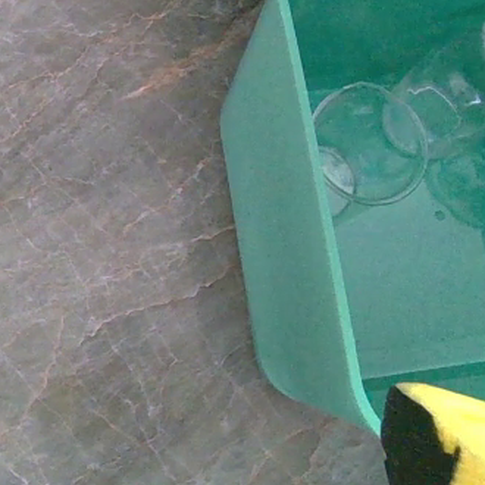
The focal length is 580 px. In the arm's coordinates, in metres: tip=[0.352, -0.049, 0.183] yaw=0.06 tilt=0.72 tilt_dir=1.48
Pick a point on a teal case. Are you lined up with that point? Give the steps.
Teal case: pixel (282, 215)
Spot straight below the gripper: (126, 375)
Gap right in the picture ≈ 0.047 m
Gap up in the picture ≈ 0.052 m
Picture right, in the arm's axes = (cos(yaw), sin(yaw)) = (cos(0.06), sin(0.06)) = (0.998, 0.060)
Picture up, in the arm's axes = (-sin(yaw), cos(yaw)) = (-0.060, 0.998)
Move = gap right × picture right + gap up × picture up = 0.047 × (0.998, 0.060) + 0.052 × (-0.060, 0.998) = (0.044, 0.055) m
New position = tip + move = (0.352, -0.049) + (0.044, 0.055) = (0.396, 0.006) m
Distance to move = √(0.044² + 0.055²) = 0.070 m
Lined up (within 0.02 m)? 0.070 ≥ 0.02, so no
